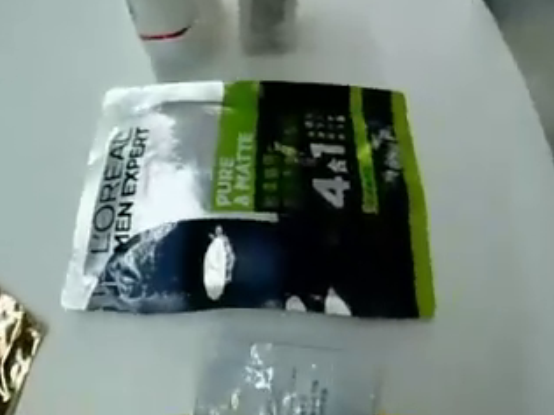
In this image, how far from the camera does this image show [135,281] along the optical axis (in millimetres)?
140

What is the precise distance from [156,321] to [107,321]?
2.2 cm

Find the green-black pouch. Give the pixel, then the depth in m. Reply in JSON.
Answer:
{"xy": [262, 200], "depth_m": 0.156}

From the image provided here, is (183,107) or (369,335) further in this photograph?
(183,107)

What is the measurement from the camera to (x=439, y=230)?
161 millimetres

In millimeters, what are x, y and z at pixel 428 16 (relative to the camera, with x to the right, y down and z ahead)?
(109, -143, 230)

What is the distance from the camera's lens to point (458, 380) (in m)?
0.13

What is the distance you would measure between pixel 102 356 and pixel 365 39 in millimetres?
222

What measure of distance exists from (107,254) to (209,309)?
0.05 m

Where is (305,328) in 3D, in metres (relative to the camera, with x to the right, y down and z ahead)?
(0.012, 0.047, 0.140)

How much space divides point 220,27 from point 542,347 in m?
0.25

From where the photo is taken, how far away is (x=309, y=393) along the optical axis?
12.9 centimetres

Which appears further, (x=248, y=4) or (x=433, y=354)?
(x=248, y=4)

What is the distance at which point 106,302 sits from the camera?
13.6cm

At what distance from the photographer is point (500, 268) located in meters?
0.15

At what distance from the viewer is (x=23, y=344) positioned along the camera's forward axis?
0.13 m

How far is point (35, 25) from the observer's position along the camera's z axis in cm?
21.7
